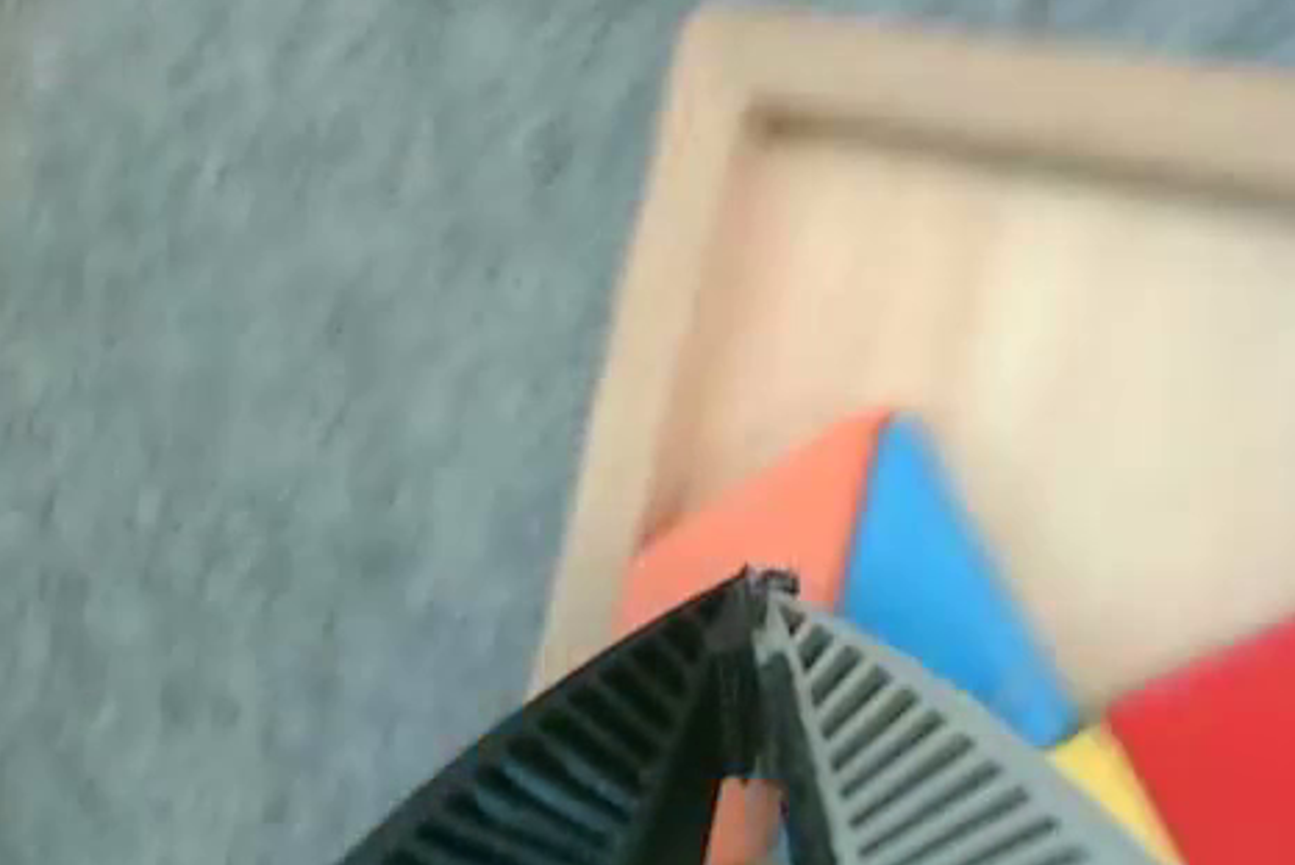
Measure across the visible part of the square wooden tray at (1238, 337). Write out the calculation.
Real size ≈ 6.0 cm
Edges: (1103, 697), (1125, 63)
Size in the image = sqrt((1125 - 1103)^2 + (697 - 63)^2) = 634 px
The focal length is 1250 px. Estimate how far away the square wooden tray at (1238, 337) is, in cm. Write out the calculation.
Distance = focal length * real size / size in the image = 1250 * 6.0 / 634 = 11.8 cm
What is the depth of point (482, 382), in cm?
16.2
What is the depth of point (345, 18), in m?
0.179
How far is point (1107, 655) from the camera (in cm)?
12.0
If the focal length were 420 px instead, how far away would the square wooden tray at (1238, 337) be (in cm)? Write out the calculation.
Distance = focal length * real size / size in the image = 420 * 6.0 / 634 = 4.0 cm
